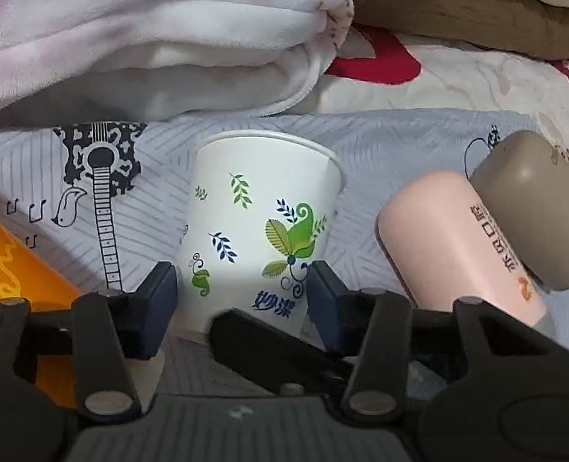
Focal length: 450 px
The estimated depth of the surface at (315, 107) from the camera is 311 mm.
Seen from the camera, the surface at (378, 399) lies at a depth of 66 mm.
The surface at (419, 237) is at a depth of 227 mm.
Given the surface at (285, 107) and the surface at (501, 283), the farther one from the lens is the surface at (285, 107).
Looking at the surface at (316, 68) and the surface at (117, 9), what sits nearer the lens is the surface at (117, 9).
